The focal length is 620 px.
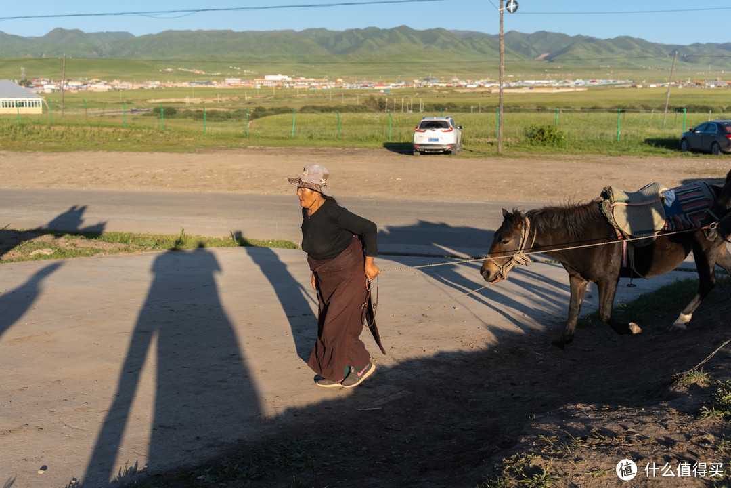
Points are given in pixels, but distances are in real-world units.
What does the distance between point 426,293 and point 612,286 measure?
2907mm

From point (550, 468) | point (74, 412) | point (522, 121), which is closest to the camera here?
point (550, 468)

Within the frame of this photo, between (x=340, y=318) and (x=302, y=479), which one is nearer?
(x=302, y=479)

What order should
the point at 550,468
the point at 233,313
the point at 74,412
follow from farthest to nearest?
the point at 233,313 → the point at 74,412 → the point at 550,468

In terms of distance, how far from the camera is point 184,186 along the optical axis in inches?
829

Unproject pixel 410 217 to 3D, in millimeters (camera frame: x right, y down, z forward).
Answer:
(1108, -642, 15234)

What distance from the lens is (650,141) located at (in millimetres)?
34312

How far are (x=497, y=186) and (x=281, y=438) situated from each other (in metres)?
17.0

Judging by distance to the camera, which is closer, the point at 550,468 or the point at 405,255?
the point at 550,468

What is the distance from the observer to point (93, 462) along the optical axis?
13.4 feet

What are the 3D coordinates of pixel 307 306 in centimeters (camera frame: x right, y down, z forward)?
(-75, 82, 806)

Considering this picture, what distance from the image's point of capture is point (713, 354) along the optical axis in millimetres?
4773

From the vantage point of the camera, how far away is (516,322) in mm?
7574

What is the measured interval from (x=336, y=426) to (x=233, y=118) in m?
67.4

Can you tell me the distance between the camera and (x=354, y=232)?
212 inches

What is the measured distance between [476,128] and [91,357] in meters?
41.9

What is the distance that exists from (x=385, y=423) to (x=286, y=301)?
3559mm

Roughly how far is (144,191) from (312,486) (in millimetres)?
17497

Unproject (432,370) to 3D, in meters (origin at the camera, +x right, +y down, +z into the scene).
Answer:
(0.65, 1.23, 6.04)

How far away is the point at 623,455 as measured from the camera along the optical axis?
3416 millimetres

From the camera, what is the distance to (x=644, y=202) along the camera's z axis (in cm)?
645

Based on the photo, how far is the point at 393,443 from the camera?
4.62m

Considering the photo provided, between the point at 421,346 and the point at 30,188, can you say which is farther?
the point at 30,188
